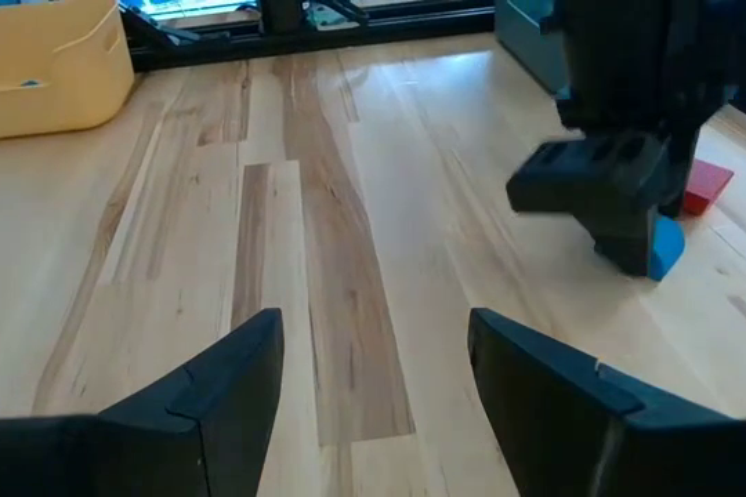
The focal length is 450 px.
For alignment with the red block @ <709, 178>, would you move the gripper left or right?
Right, that's it.

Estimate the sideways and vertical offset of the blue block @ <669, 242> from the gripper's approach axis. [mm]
Shift 170mm to the right and 27mm down.

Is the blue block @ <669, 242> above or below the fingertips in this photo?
The blue block @ <669, 242> appears above the fingertips in the photo.

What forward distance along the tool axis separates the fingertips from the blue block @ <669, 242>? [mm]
About 136mm, forward only.

